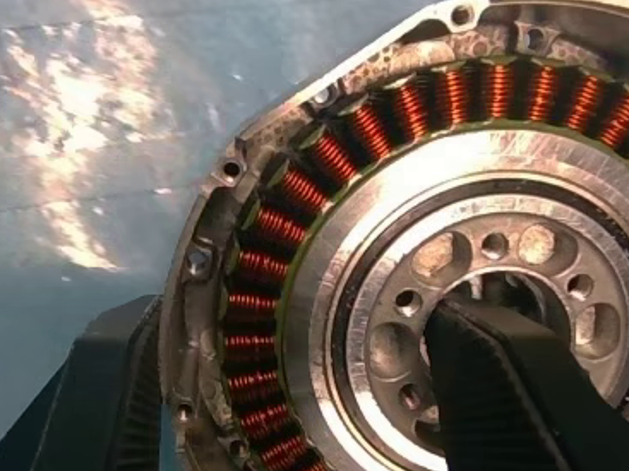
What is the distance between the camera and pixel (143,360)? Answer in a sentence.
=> It's about 7.9cm away.
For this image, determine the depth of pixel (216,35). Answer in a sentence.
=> The camera is 12.8cm from pixel (216,35).
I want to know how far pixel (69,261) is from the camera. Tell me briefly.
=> About 11.7cm.
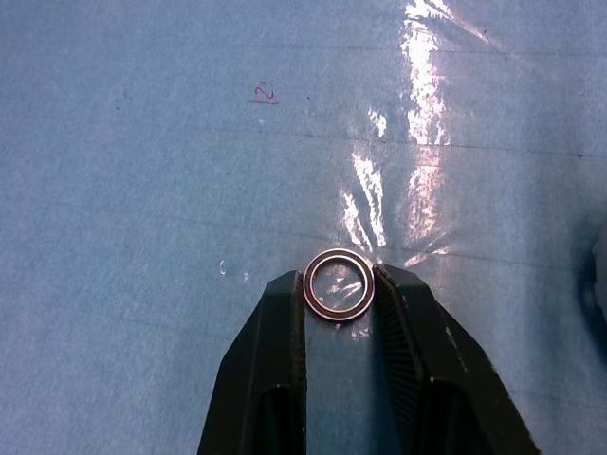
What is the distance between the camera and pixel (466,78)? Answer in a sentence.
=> It's about 12.1cm away.
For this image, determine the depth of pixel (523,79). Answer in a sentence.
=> The camera is 11.8cm from pixel (523,79).
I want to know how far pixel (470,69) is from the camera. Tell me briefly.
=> About 12.2cm.
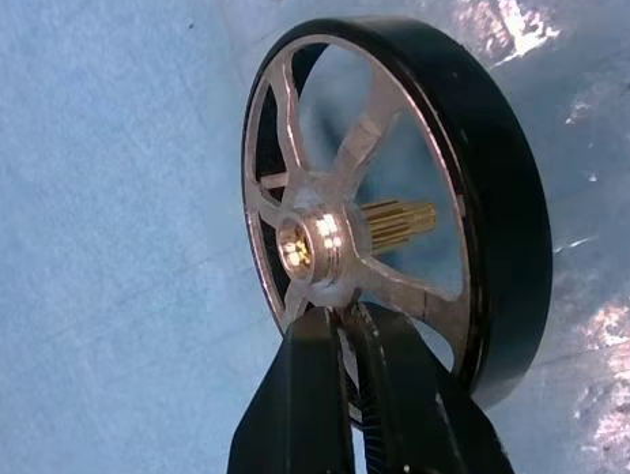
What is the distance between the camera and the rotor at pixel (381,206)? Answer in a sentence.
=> It's about 11.2cm away.
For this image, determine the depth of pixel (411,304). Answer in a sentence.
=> The camera is 9.6cm from pixel (411,304).
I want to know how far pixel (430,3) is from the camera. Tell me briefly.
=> About 12.5cm.
